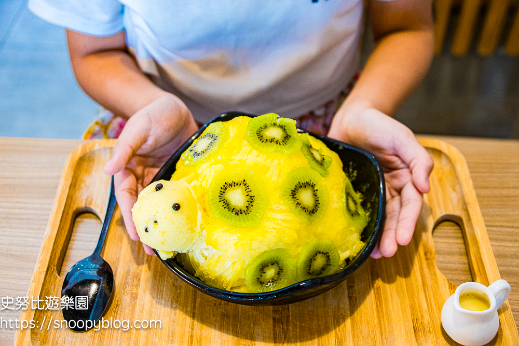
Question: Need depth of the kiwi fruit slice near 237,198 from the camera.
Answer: 0.483 meters

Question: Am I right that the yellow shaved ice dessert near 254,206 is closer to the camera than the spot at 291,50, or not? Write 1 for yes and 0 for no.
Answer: 1

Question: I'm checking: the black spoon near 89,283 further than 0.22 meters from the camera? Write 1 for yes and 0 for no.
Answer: 1

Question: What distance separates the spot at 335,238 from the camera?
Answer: 0.508 meters

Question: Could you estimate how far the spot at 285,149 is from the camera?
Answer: 0.507 meters

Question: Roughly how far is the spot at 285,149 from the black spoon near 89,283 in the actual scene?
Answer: 0.205 meters

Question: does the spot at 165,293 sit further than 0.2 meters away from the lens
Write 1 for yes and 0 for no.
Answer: 1

